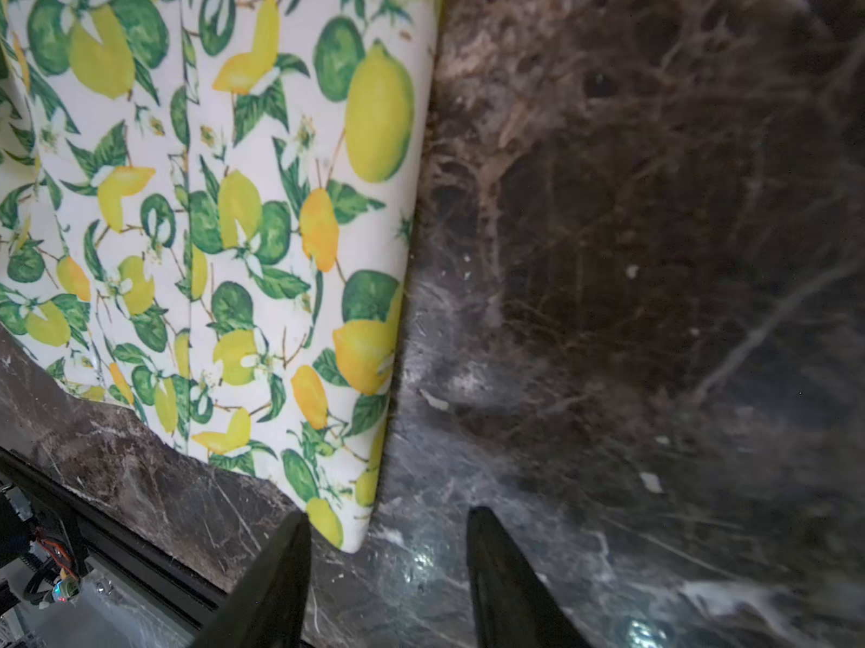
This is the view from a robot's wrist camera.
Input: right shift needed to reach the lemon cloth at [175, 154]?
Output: no
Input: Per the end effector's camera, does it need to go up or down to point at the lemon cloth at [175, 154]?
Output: up
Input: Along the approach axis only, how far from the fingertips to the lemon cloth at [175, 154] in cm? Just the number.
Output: 8.1
